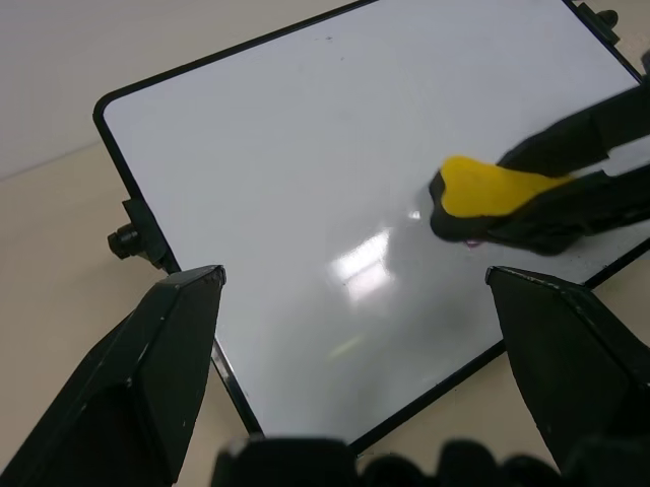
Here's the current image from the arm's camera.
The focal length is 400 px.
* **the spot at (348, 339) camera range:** 7 in
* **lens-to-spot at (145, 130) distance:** 8 in
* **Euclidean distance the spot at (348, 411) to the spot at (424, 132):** 6 in
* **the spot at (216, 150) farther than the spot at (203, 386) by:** 4 in
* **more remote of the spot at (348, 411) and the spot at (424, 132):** the spot at (424, 132)
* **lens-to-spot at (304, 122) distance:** 8 in
